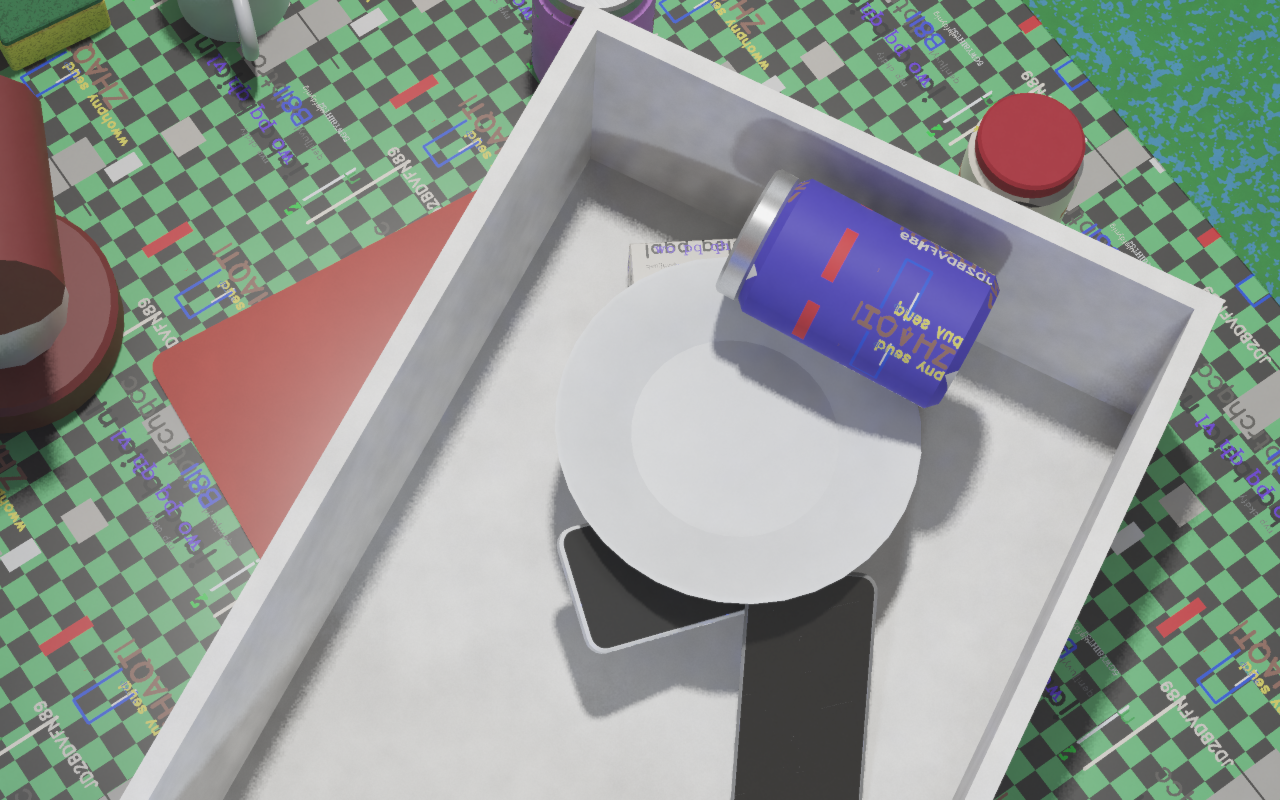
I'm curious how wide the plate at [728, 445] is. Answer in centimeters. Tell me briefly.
roughly 21 cm
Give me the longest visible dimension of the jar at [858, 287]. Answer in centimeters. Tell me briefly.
Estimated 14 cm.
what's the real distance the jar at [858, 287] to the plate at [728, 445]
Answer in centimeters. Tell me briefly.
Somewhere around 13 cm.
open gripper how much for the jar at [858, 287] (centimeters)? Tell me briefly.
Looks like 8 cm.
